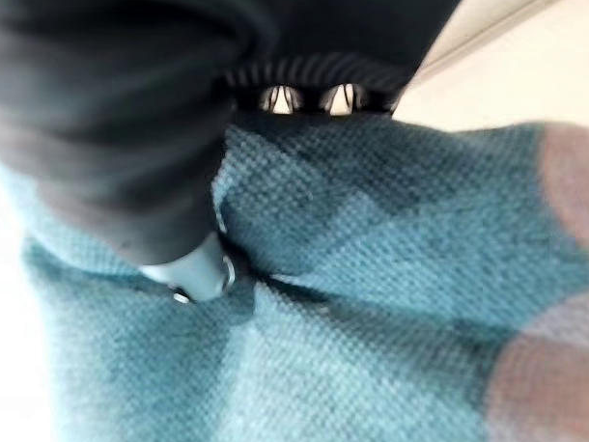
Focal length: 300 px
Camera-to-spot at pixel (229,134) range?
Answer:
0.092 m
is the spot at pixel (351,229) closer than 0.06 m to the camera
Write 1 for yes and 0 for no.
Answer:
0
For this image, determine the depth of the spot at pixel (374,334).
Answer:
0.086 m
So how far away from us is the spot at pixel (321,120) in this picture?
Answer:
0.093 m
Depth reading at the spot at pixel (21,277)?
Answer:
0.098 m
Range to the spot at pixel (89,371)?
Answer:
0.091 m
